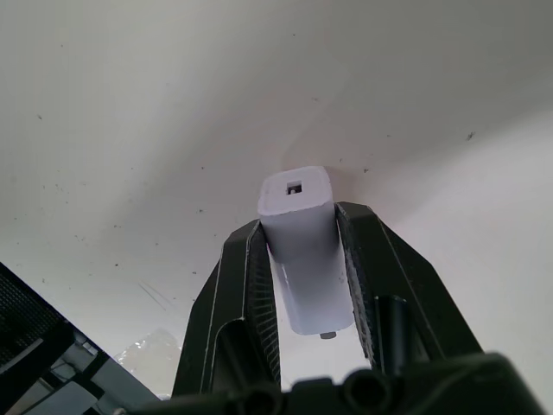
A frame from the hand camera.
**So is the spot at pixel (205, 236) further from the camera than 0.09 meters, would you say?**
yes

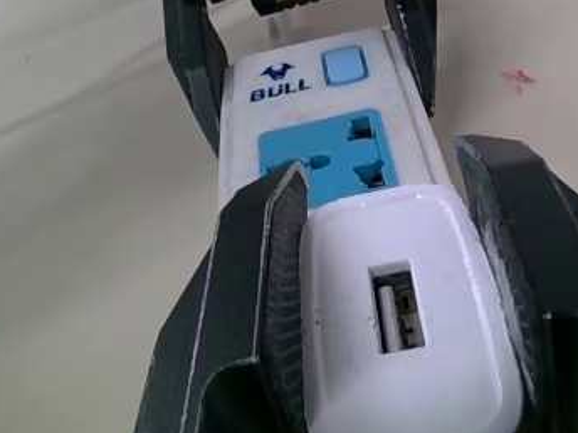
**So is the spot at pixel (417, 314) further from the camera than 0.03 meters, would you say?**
yes

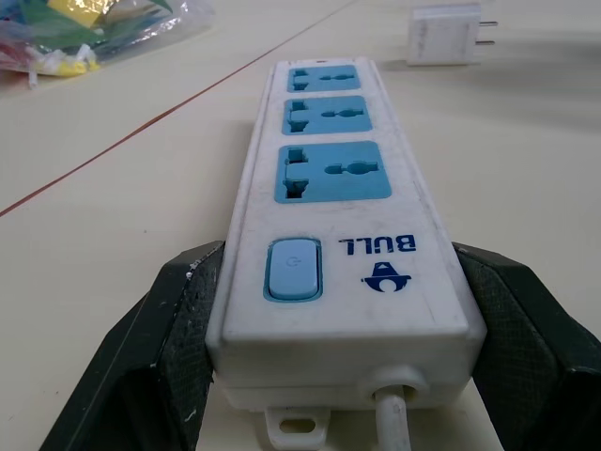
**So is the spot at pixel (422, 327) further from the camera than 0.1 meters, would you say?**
no

